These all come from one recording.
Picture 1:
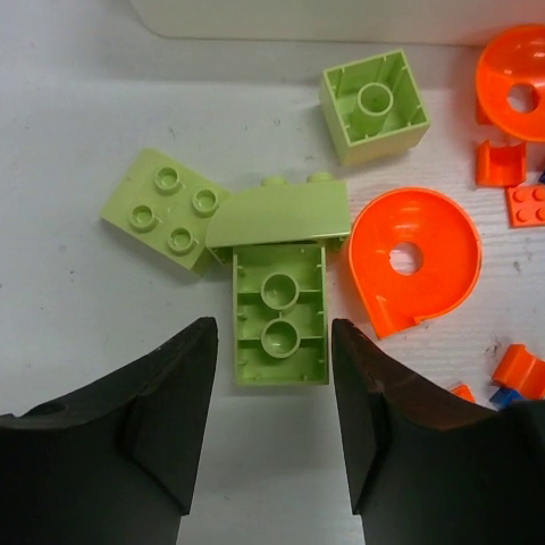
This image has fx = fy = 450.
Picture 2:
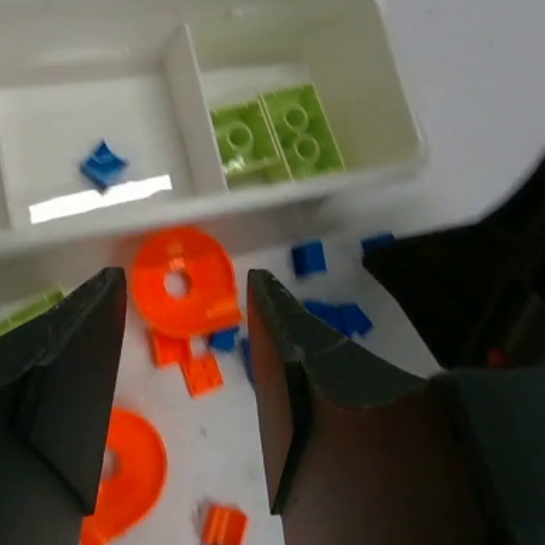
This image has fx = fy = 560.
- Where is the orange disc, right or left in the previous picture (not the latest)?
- Right
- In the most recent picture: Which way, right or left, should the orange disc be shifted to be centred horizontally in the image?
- Right
